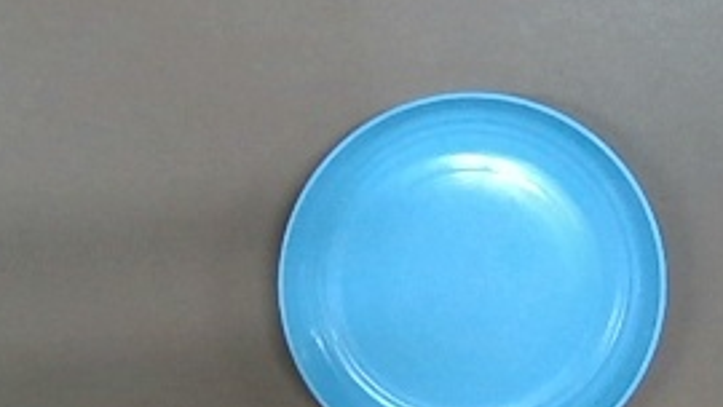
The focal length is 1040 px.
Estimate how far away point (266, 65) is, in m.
0.550
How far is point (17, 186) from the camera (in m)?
0.557
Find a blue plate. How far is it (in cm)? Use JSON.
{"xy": [472, 261], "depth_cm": 54.4}
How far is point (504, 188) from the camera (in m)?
0.542
